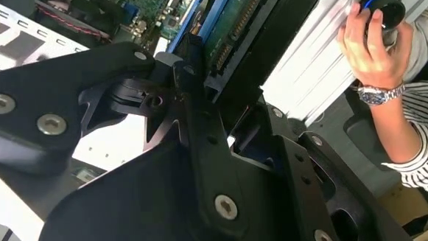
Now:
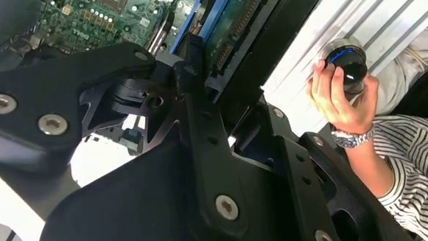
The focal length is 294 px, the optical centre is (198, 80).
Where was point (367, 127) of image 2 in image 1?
[397, 83]
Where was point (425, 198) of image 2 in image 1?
out of view
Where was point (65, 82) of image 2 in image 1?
on the gripper
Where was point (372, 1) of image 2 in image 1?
out of view
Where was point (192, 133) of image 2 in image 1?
on the gripper
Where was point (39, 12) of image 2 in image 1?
out of view
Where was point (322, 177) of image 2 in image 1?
on the gripper
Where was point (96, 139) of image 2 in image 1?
hidden
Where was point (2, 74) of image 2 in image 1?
on the gripper
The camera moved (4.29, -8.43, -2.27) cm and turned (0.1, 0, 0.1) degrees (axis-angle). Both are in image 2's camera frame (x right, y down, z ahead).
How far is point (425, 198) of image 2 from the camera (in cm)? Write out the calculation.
Match in image 1: out of view, so can't triangulate
Depth by eye: about 60.9 cm
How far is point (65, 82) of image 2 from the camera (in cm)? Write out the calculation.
Match in image 1: it moves with the camera, so can't triangulate
Depth by eye: about 8.0 cm
